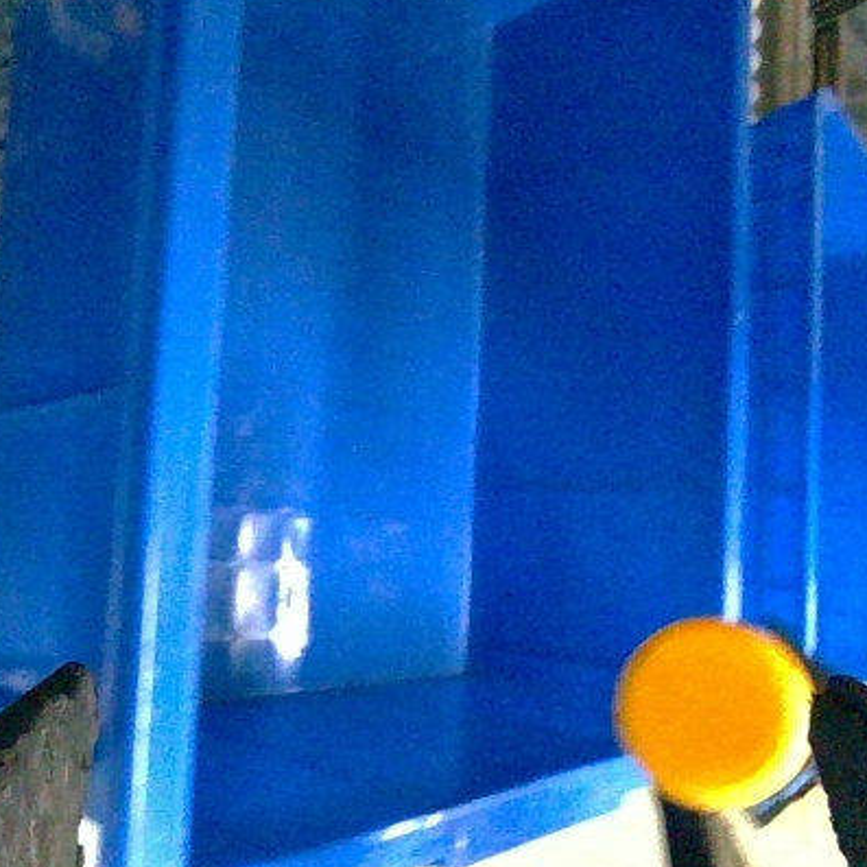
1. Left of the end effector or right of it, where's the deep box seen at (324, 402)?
left
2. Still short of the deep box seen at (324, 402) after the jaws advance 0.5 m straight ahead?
nope
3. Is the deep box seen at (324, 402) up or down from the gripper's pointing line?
down
